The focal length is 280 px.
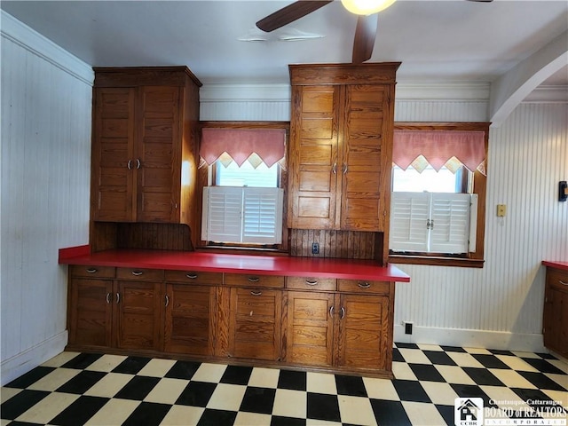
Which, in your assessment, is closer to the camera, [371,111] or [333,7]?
[333,7]

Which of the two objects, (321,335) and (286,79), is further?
(286,79)

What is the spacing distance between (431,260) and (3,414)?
3401mm

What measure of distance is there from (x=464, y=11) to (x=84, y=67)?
3032 millimetres

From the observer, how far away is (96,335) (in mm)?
2436

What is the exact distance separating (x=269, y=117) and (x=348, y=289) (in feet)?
6.06

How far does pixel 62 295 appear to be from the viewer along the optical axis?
2430 millimetres

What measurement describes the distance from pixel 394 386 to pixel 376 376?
0.14m

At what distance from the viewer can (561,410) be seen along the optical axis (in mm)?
1889

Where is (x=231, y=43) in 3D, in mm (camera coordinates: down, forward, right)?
(-1308, 2176, -407)

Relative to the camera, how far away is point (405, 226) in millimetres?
2809

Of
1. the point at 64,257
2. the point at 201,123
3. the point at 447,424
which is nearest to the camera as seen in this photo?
the point at 447,424

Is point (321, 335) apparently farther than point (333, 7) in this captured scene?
Yes

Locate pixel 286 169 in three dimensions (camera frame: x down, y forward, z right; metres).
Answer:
(-0.45, 2.90, 0.02)

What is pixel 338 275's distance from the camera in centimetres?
215

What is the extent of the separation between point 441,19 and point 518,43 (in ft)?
2.43

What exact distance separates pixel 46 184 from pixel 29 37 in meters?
1.07

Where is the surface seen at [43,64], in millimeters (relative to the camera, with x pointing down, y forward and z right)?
(-1160, 2205, -1873)

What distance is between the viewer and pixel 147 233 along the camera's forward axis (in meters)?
3.02

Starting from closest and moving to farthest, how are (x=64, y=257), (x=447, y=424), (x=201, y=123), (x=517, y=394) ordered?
(x=447, y=424) → (x=517, y=394) → (x=64, y=257) → (x=201, y=123)

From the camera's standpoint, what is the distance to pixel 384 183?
7.95 feet

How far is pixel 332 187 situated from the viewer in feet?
8.15

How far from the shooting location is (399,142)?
276cm
